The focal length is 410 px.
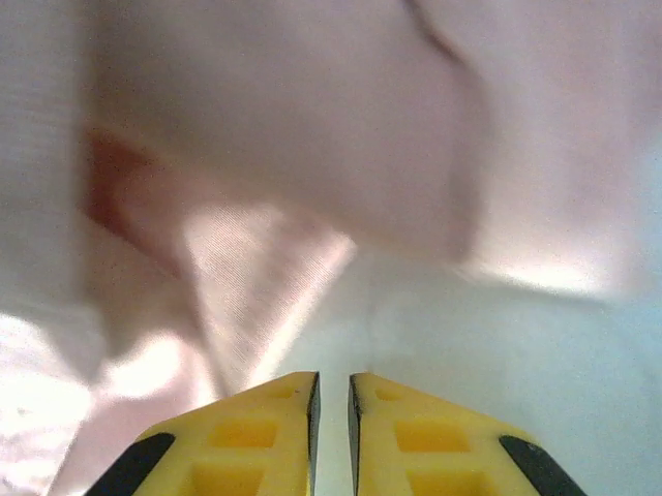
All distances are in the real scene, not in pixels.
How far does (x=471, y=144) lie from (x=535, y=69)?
1.10 inches

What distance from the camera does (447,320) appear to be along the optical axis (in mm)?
110

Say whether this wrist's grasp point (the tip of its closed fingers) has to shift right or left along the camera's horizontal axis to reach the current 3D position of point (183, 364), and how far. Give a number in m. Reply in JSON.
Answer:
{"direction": "left", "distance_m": 0.045}

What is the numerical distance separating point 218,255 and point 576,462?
0.109 metres

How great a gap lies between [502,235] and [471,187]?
0.016 m

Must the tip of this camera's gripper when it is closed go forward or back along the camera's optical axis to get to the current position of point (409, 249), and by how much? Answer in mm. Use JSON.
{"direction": "forward", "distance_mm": 21}

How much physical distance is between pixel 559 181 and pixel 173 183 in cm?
11.2

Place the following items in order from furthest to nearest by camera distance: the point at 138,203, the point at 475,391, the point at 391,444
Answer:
the point at 138,203 > the point at 475,391 > the point at 391,444

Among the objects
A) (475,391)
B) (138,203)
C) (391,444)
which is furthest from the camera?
(138,203)

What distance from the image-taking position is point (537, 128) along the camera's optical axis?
0.113m

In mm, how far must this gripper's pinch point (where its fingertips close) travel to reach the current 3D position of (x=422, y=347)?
30

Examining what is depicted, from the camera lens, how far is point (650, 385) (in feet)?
0.313

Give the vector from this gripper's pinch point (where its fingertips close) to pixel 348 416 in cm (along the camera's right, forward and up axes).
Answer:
(0.4, 1.8, -1.3)

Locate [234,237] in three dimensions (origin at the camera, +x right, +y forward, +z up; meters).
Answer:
(-0.029, 0.125, 0.003)

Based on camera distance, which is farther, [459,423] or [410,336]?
[410,336]

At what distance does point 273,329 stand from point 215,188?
47 mm

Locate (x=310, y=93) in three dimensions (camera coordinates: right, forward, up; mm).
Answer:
(-6, 128, 49)

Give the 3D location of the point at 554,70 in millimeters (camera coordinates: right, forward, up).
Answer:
(64, 114, 50)

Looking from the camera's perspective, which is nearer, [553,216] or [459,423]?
[459,423]

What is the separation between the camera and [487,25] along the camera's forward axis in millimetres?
119

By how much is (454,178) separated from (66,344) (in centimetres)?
12.7

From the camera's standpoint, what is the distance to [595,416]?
97mm

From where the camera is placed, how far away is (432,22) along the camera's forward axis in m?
0.121

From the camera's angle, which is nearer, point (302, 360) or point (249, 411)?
point (249, 411)

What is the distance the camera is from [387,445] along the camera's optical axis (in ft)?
0.201

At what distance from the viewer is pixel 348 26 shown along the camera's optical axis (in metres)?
0.128

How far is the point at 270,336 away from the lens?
0.122m
